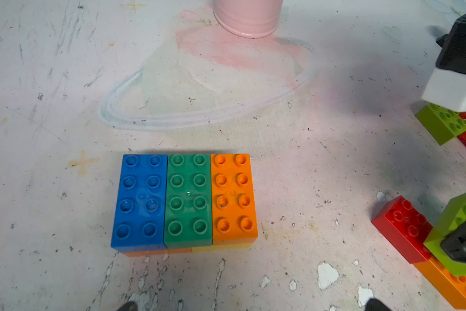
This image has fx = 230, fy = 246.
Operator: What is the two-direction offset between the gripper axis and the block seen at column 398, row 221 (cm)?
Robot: It's 13.0 cm to the right and 4.0 cm down.
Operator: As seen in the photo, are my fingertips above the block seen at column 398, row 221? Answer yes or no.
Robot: No.
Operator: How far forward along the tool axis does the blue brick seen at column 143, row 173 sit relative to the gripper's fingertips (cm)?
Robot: About 8.9 cm, forward only.
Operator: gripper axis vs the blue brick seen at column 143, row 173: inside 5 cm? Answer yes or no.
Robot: no
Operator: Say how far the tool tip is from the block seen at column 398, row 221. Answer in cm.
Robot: About 16.9 cm straight-line.
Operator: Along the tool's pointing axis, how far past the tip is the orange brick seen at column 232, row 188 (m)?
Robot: 0.087 m more.
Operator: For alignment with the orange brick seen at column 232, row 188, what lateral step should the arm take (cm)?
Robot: That's 1.4 cm to the left.
